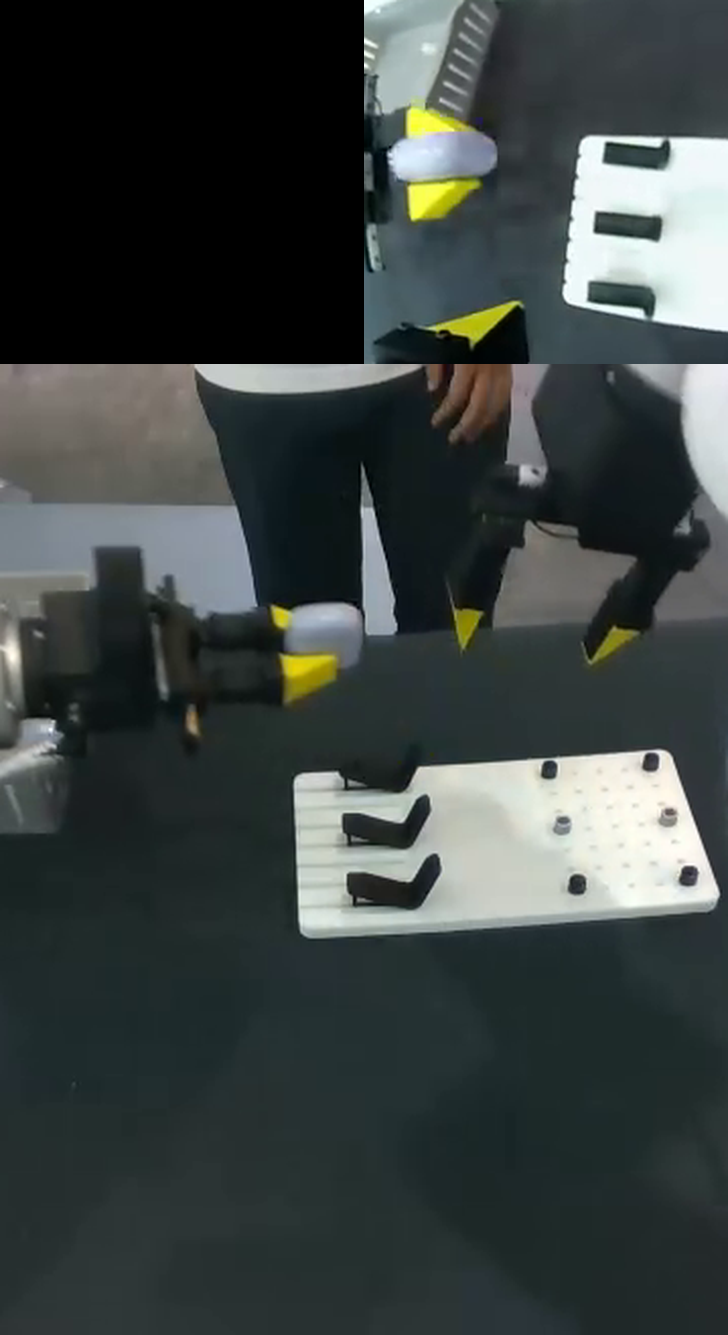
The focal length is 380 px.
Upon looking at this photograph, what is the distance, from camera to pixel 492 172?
0.425 meters

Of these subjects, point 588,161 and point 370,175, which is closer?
point 370,175

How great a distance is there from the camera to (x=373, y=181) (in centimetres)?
24.8

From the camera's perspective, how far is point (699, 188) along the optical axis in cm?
29.0

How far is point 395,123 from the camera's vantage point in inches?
8.84

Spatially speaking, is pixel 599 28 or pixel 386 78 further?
pixel 386 78

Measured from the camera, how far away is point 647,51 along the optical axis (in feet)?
1.125

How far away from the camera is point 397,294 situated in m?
0.509

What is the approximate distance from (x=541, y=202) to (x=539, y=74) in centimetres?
14.0

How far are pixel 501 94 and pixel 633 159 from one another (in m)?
0.200

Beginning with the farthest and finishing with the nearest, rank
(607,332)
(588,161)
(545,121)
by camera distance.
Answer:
(545,121) > (588,161) > (607,332)

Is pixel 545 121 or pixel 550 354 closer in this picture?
pixel 550 354

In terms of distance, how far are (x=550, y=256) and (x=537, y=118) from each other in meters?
0.143

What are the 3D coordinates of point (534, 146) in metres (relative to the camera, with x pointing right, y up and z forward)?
(-0.013, 0.036, 0.399)

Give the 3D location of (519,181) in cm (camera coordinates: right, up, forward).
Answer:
(-2.8, 0.1, 40.2)

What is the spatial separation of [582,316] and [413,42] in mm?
501

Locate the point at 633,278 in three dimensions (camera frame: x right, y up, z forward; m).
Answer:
(0.072, -0.083, 0.314)

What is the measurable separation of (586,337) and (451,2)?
0.450m

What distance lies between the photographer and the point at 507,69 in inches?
17.41

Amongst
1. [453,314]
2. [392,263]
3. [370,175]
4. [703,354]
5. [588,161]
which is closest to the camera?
[370,175]

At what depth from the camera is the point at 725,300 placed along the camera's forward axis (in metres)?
0.266

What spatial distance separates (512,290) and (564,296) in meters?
0.066

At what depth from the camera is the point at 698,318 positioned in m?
0.277
